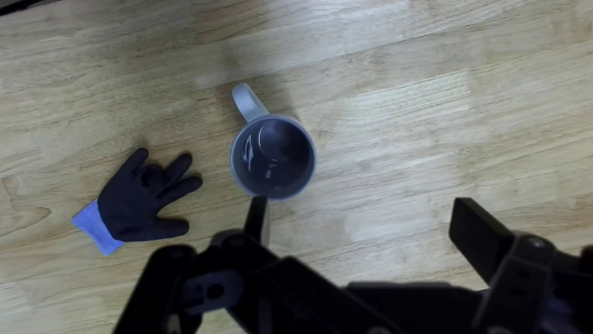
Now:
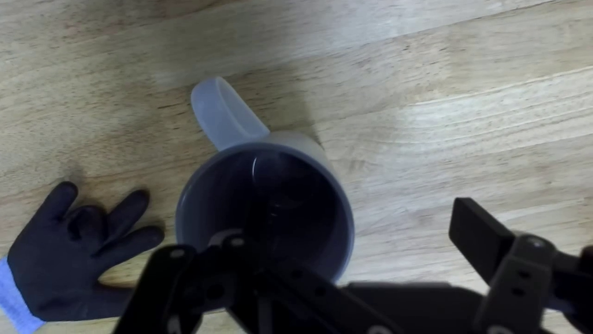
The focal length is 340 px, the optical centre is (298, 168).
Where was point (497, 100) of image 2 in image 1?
[404, 92]
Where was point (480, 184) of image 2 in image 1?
[397, 143]
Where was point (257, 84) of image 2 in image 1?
[260, 84]
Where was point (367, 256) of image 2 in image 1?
[331, 191]
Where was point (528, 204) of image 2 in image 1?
[426, 155]
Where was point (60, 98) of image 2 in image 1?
[133, 95]
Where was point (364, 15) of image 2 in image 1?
[324, 42]
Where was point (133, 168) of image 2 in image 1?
[180, 139]
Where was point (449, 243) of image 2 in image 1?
[381, 181]
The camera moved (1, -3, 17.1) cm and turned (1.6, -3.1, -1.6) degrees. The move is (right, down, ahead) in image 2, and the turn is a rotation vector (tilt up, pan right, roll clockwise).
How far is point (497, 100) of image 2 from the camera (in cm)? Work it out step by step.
In image 1: (404, 92)
Lens distortion: small
Corrected for the turn = (404, 92) rotated by (-1.6, 3.1, 1.6) degrees = (426, 104)
Shift in x = 426 - 497 = -71 px
Pixels from centre = 426 - 298 = 128 px
Depth = (focal length · move right - pixels from centre · move ahead) / shift = (340 · 1 - 128 · 17.1) / (-71) = (340 - 2188.8) / (-71) = -1848.8 / (-71) = 26.0 cm
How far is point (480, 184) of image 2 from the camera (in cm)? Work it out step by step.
In image 1: (397, 143)
Lens distortion: small
Corrected for the turn = (397, 143) rotated by (-1.6, 3.1, 1.6) degrees = (418, 155)
Shift in x = 418 - 480 = -62 px
Pixels from centre = 418 - 298 = 120 px
Depth = (focal length · move right - pixels from centre · move ahead) / shift = (340 · 1 - 120 · 17.1) / (-62) = (340 - 2052) / (-62) = -1712 / (-62) = 27.6 cm
